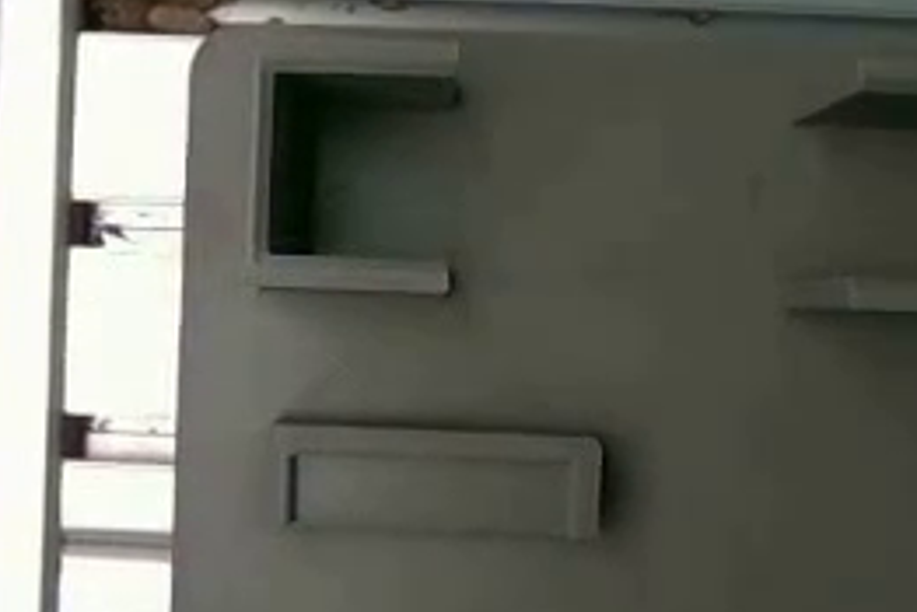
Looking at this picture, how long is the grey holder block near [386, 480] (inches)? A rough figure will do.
Looks like 2 inches.

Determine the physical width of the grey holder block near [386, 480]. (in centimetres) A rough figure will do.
Around 2 centimetres across.

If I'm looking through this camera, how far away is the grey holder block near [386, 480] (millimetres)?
About 242 millimetres.

